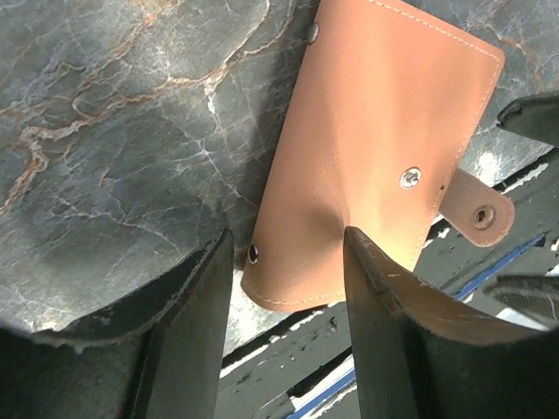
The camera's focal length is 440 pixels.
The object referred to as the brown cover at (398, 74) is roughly 10.5 cm long.
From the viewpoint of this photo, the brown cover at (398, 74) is 13.4 cm away.
